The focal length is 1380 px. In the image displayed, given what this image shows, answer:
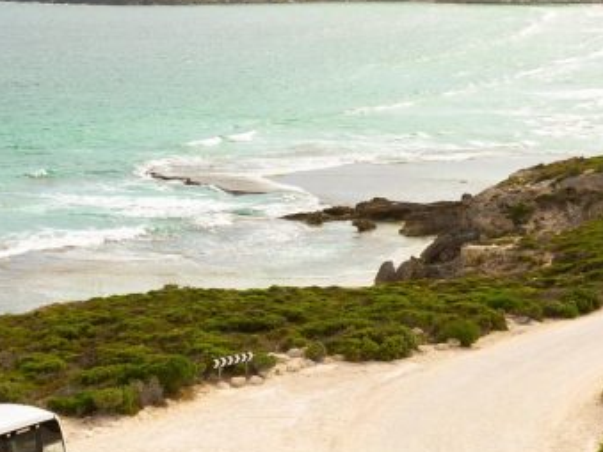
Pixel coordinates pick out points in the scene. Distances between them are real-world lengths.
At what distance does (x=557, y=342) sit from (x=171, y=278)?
24325mm

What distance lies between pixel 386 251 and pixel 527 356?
2888 centimetres

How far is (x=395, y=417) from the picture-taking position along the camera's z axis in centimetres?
3136

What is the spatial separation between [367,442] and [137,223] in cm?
4371

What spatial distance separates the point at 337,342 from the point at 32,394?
853 cm

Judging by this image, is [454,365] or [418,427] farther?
[454,365]

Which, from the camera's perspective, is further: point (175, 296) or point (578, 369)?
point (175, 296)

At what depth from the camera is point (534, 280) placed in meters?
46.9

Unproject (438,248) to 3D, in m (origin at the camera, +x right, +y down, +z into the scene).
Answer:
(5.74, 0.96, 59.22)

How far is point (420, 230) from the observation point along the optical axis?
230ft

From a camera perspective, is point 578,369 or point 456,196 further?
point 456,196

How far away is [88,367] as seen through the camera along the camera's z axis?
1404 inches

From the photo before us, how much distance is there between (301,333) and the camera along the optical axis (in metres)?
38.4

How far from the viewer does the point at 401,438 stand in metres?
29.8

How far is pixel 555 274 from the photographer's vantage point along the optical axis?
47898mm

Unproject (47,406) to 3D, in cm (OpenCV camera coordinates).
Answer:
(-583, 414, 3127)

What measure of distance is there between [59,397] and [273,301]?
1329 cm

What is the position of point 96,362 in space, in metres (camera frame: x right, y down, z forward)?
(-5.37, 3.57, 35.89)

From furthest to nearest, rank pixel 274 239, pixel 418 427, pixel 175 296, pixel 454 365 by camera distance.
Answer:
pixel 274 239, pixel 175 296, pixel 454 365, pixel 418 427

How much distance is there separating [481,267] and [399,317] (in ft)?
45.3

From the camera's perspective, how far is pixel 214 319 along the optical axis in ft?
133

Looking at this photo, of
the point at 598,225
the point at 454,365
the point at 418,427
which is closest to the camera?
the point at 418,427

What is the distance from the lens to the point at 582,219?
62823 mm
